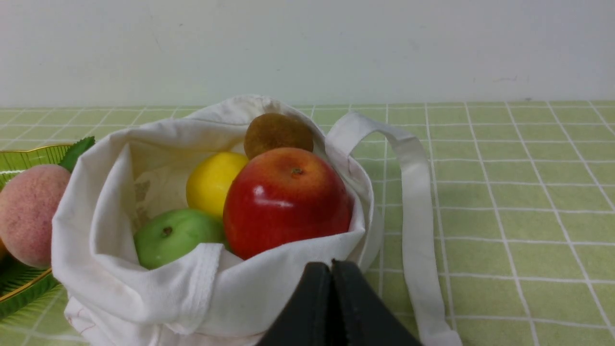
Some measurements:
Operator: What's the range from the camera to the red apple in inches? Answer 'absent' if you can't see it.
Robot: 9.4 inches
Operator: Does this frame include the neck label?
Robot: no
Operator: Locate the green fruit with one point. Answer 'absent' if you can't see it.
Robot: (173, 235)
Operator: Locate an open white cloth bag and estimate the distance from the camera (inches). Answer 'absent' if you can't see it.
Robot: (144, 283), 8.0 inches
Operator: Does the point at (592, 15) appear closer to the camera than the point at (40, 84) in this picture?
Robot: yes
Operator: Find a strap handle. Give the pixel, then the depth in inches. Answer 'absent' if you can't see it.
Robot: (415, 212), 14.1 inches
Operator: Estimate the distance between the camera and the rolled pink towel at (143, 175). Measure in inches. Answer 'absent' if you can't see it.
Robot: absent
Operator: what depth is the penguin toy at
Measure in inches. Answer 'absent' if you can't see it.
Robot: absent
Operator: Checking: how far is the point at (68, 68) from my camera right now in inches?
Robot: 25.2 inches
